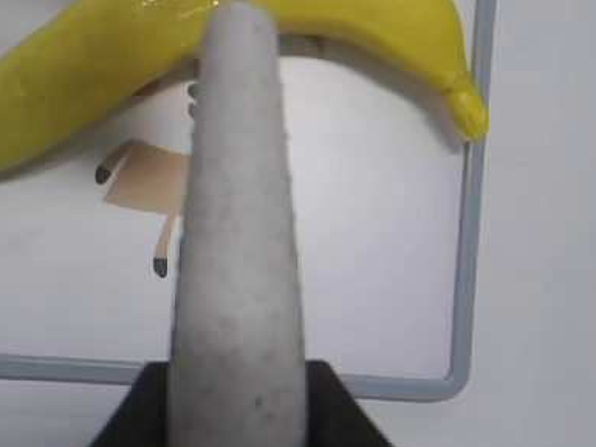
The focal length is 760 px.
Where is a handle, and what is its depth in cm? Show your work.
Pixel: (236, 232)
Edges: (174, 331), (302, 331)
Span in the image = 302 - 174 = 128 px
Physical span ≈ 1.6 cm
Depth = focal length · physical span / span in the image = 760 · 1.6 / 128 = 9.5 cm
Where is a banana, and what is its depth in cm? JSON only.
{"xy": [75, 62], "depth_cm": 24.2}
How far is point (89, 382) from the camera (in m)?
0.277
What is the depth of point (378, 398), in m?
0.285
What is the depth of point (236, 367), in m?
0.090
